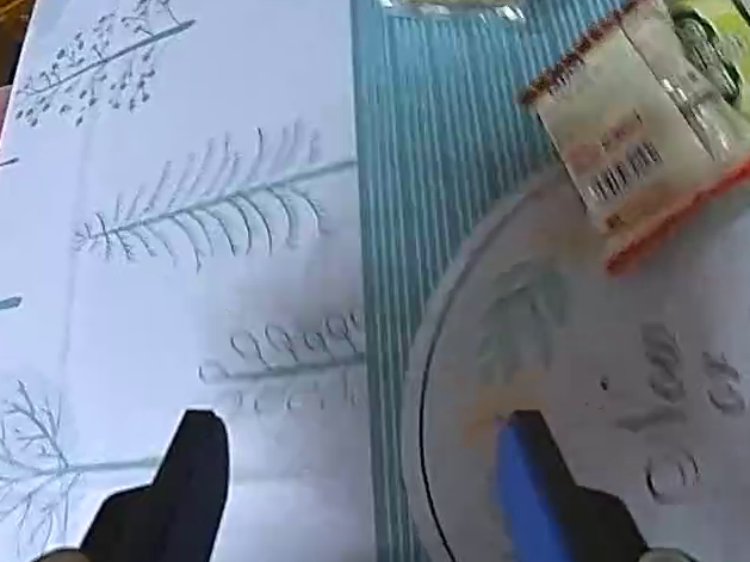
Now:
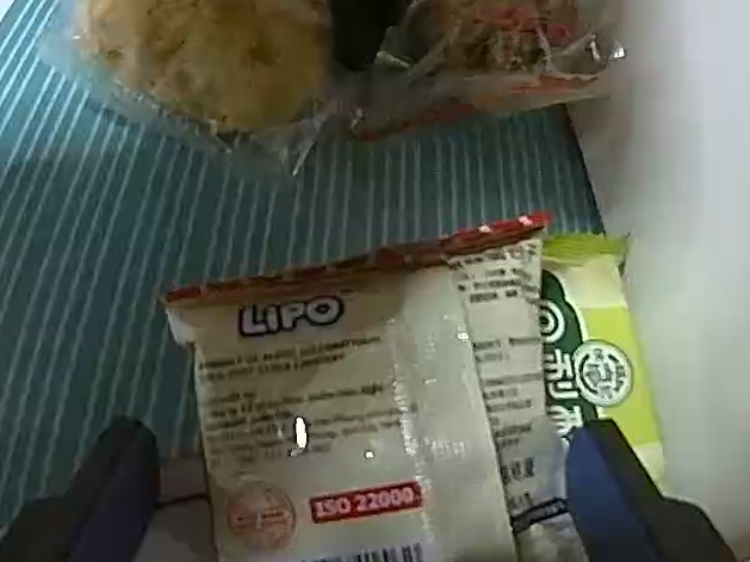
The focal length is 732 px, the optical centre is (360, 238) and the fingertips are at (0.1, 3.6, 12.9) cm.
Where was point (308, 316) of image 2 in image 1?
[574, 74]
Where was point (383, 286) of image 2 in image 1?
[597, 48]
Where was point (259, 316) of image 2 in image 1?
[556, 85]
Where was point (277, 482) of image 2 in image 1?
[587, 141]
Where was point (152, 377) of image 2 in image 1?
[520, 134]
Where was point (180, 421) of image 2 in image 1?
[540, 147]
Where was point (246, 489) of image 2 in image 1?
[577, 149]
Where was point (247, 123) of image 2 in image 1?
out of view
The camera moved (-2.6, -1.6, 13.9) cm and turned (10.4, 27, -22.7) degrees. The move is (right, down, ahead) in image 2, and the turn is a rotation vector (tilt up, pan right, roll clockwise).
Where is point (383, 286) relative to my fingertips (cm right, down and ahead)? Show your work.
Match in image 1: (597, 48)
Lens distortion: too large to triangulate
Depth: about 12.7 cm
Right of the camera = (x - centre x) * depth / focal length = (383 - 360) * 12.7 / 732 = 0.4 cm
Down from the camera = (y - centre y) * depth / focal length = (286 - 238) * 12.7 / 732 = 0.8 cm
Offset = (right, down, depth) - fingertips = (0.4, 0.8, 12.7) - (0.1, 3.6, 12.9) = (0.3, -2.8, -0.2) cm
Between the fingers? no
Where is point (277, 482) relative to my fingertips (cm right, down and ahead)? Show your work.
Match in image 1: (587, 141)
Lens distortion: small
Corrected for the turn = (587, 141) rotated by (-10.4, -27, 22.7) degrees = (235, 299)
Shift in y = 299 - 482 = -183 px
Pixels from centre = 299 - 238 = 61 px
Depth = (focal length * move down - pixels from centre * move ahead) / shift = (732 * (-1.6) - 61 * 13.9) / (-183) = (-1171.2 - 847.9) / (-183) = -2019.1 / (-183) = 11.0 cm
Right of the camera = (x - centre x) * depth / focal length = (277 - 360) * 11.0 / 732 = -1.2 cm
Down from the camera = (y - centre y) * depth / focal length = (482 - 238) * 11.0 / 732 = 3.7 cm
Offset = (right, down, depth) - fingertips = (-1.2, 3.7, 11.0) - (0.1, 3.6, 12.9) = (-1.3, 0.1, -1.9) cm
Between the fingers? yes
